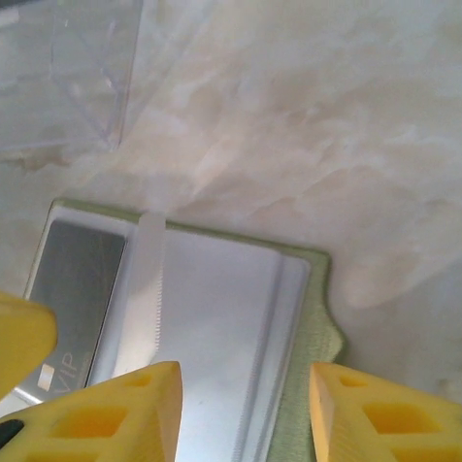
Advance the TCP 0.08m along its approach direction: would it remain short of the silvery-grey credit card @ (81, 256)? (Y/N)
Y

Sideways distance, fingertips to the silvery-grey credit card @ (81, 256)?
Left 82mm

